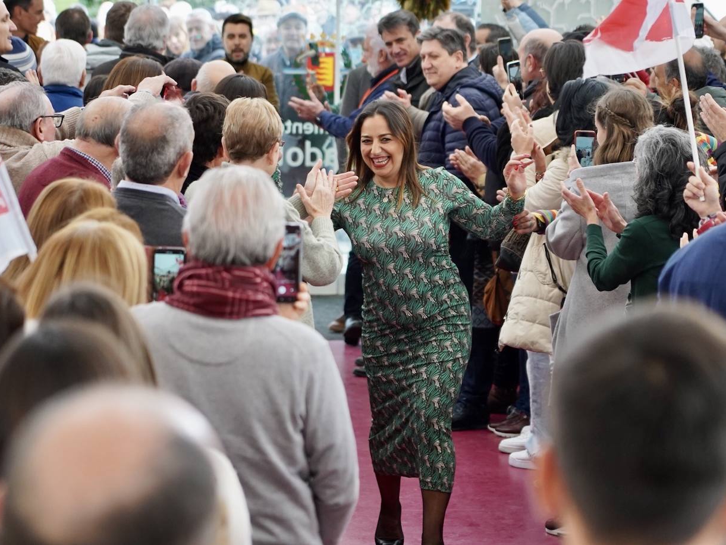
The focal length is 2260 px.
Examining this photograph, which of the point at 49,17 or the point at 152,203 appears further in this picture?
the point at 49,17

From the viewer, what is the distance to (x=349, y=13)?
2203 centimetres

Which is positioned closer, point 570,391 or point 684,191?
point 570,391

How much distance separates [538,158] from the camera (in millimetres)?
11323

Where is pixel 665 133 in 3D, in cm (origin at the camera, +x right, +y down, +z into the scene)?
(119, -55, 889)

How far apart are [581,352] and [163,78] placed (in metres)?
8.93

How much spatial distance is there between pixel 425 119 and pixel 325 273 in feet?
18.9

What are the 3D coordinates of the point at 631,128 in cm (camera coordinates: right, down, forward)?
(117, -63, 985)

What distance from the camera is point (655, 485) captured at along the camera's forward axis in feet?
8.90

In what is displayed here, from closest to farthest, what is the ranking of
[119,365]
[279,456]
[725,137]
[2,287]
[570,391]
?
[570,391], [119,365], [2,287], [279,456], [725,137]

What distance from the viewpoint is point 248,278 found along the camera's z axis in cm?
529

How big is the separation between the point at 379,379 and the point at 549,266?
187 centimetres

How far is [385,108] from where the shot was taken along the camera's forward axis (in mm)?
9843

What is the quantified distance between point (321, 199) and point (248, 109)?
46 centimetres

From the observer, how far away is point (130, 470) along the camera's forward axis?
6.98 ft

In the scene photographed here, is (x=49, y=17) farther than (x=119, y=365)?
Yes

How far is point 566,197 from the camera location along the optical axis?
9323 millimetres

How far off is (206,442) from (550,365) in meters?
8.81

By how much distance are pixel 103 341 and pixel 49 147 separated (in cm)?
691

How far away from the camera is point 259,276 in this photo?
17.5 ft

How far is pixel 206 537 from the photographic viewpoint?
2388mm

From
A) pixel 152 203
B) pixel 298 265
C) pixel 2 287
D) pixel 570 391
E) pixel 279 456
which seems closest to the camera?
pixel 570 391

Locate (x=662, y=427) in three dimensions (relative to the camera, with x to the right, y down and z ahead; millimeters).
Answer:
(361, 187, 2728)
